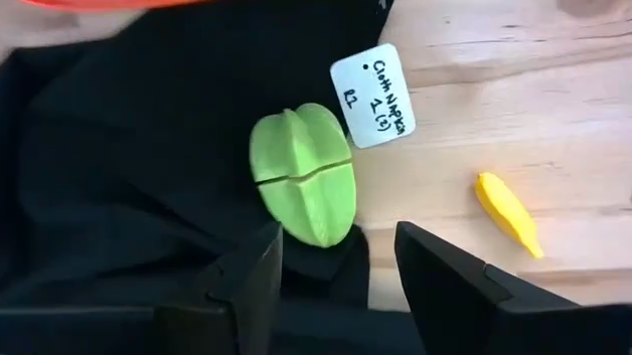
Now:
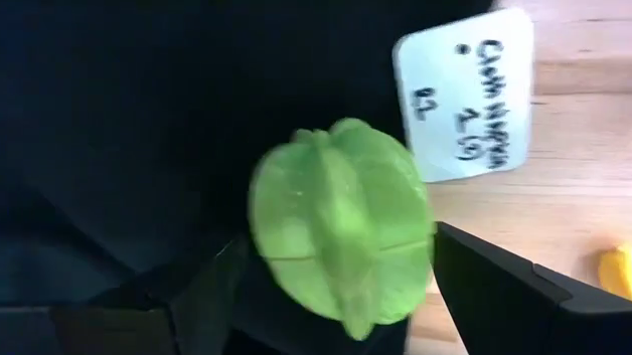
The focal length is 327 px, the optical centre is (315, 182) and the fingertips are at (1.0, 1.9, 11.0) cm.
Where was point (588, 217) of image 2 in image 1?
[461, 160]
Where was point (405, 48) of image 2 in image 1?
[335, 69]
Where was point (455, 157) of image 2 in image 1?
[376, 129]
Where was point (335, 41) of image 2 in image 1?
[298, 67]
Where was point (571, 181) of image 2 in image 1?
[445, 137]
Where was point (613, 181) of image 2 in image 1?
[468, 135]
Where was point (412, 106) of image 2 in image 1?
[345, 101]
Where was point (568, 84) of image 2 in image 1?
[427, 80]
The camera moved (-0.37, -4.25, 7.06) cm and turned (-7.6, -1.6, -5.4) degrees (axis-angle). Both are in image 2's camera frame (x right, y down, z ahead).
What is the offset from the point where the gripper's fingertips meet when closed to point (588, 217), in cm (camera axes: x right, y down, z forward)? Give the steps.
Same point in image 1: (461, 160)
Lens distortion: small
Without the rotation = (461, 160) rotated by (7.6, 1.6, 5.4) degrees = (478, 130)
Shift in x = 478 - 588 = -110 px
Pixels from centre = 478 - 315 = 163 px
Depth = (focal length · move right - pixels from centre · move ahead) / shift = (327 · (-0.37) - 163 · 7.06) / (-110) = (-120.99 - 1150.78) / (-110) = -1271.77 / (-110) = 11.6 cm
Right of the camera = (x - centre x) · depth / focal length = (588 - 315) · 11.6 / 327 = 9.7 cm
Down from the camera = (y - centre y) · depth / focal length = (217 - 182) · 11.6 / 327 = 1.2 cm
From the fingertips = (right, down, depth) - fingertips = (9.7, 1.2, 11.6) - (1.0, 1.9, 11.0) = (8.7, -0.7, 0.6) cm
Would the fingertips close on that exact spot? no
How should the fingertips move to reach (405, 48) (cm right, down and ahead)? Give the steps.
Same point in image 1: (335, 69)
Lens distortion: small
Without the rotation = (335, 69) rotated by (7.6, 1.6, 5.4) degrees = (359, 21)
Shift in x = 359 - 405 = -46 px
Pixels from centre = 359 - 315 = 44 px
Depth = (focal length · move right - pixels from centre · move ahead) / shift = (327 · (-0.37) - 44 · 7.06) / (-46) = (-120.99 - 310.64) / (-46) = -431.63 / (-46) = 9.4 cm
Right of the camera = (x - centre x) · depth / focal length = (405 - 315) · 9.4 / 327 = 2.6 cm
Down from the camera = (y - centre y) · depth / focal length = (48 - 182) · 9.4 / 327 = -3.9 cm
From the fingertips = (right, down, depth) - fingertips = (2.6, -3.9, 9.4) - (1.0, 1.9, 11.0) = (1.6, -5.8, -1.6) cm
Would the fingertips close on that exact spot? no
